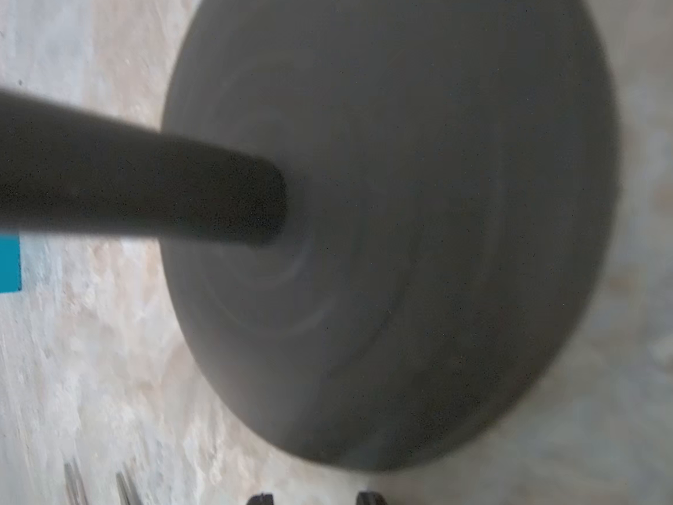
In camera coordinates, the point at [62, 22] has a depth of 21 cm.
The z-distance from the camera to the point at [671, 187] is 6 cm.
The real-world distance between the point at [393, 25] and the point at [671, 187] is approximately 5 cm.
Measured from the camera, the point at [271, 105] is 9 cm away.
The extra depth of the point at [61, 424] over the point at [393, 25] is 20 cm.
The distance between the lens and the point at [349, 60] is 8 cm.
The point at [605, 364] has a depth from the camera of 7 cm.
